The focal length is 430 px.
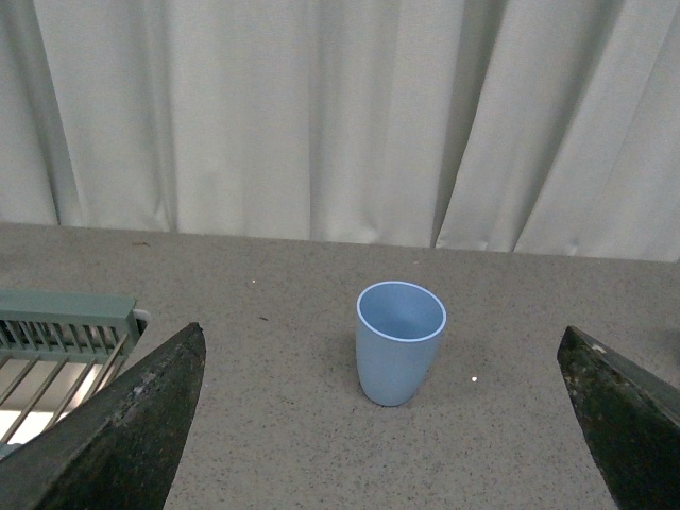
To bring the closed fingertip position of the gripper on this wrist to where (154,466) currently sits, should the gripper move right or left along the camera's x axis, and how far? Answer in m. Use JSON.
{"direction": "left", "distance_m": 0.044}

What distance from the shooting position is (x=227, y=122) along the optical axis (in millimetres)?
560

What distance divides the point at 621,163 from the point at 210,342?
0.588 meters

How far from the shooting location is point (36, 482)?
56 mm

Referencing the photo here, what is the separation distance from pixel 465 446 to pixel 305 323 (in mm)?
217

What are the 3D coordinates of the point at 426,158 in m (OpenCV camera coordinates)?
(0.117, -0.138, 0.571)

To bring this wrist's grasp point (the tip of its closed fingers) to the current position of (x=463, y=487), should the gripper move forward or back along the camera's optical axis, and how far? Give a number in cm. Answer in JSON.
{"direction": "forward", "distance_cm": 24.8}

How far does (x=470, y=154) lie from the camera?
559mm

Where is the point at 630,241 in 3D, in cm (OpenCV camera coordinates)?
(45.0, -3.1, 64.9)

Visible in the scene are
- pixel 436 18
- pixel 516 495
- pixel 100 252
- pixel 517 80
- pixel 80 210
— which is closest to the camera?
pixel 516 495

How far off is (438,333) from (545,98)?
0.378 m

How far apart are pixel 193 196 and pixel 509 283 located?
0.473 m

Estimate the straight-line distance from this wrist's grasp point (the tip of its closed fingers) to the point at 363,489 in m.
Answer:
0.294

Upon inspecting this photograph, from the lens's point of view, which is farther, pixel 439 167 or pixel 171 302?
pixel 439 167

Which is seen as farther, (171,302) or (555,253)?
(555,253)

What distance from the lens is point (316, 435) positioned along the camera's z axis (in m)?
0.382

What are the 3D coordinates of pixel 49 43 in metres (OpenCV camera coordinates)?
(-0.347, -0.261, 0.503)

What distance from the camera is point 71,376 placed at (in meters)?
0.468

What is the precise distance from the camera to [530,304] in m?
0.559

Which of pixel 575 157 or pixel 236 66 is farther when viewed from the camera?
pixel 575 157

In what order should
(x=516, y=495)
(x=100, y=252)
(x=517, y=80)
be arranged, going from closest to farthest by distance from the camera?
(x=516, y=495) < (x=517, y=80) < (x=100, y=252)

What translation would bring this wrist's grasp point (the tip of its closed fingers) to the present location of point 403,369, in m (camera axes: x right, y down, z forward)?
(0.044, 0.074, 0.261)

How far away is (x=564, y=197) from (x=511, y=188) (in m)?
0.073

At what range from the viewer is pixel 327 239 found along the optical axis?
2.172 feet

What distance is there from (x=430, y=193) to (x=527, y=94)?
172mm

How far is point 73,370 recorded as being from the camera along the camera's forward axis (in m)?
0.476

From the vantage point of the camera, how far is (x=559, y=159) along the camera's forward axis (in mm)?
559
